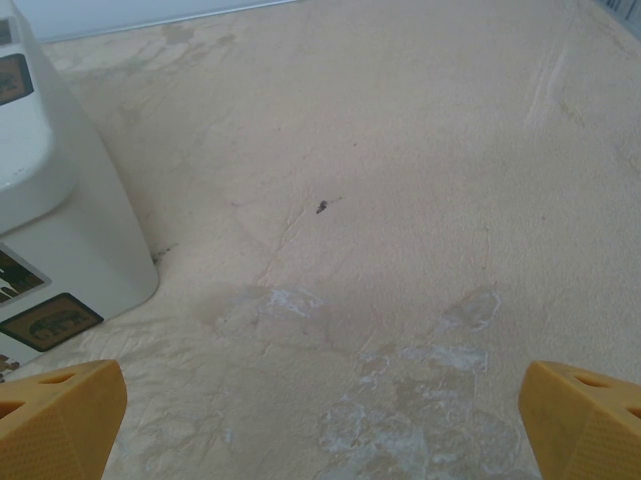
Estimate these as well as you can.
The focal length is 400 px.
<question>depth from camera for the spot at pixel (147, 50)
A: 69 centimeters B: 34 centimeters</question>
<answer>B</answer>
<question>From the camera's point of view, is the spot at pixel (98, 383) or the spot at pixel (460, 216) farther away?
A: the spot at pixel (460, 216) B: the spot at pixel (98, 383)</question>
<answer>A</answer>
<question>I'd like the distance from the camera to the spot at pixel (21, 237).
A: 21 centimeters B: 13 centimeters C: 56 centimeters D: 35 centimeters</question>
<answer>B</answer>
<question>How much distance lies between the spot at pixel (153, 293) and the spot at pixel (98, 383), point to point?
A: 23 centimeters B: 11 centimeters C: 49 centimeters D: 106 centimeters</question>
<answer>B</answer>
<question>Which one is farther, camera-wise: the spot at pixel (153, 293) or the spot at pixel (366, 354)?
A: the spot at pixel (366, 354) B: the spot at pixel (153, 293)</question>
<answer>B</answer>
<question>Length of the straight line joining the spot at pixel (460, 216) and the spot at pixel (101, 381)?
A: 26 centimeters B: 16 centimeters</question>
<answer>B</answer>
